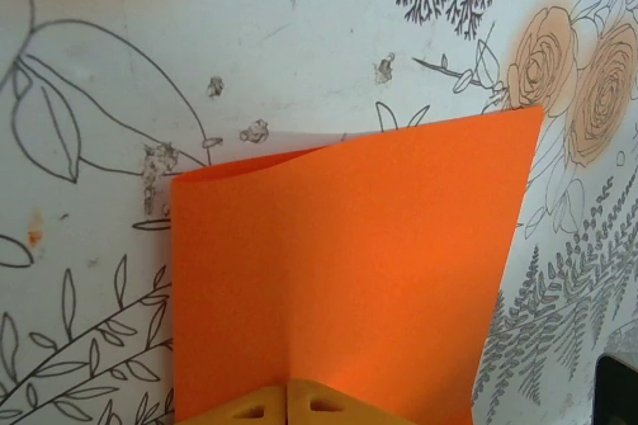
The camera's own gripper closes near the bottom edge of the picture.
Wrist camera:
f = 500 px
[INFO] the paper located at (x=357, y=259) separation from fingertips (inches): 1.2
